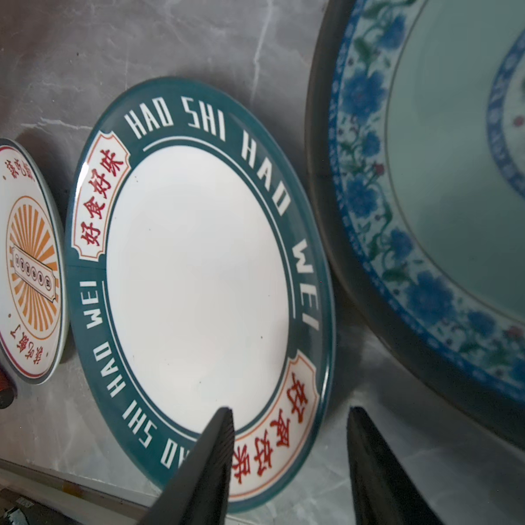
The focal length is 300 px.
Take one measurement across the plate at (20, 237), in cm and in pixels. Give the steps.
Real span ≈ 17.6 cm
Edges: (12, 141), (31, 383)
Span in pixels = √((31 - 12)² + (383 - 141)²) = 243 px
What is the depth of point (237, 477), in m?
0.13
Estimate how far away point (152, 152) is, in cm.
14.5
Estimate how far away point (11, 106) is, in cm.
25.5
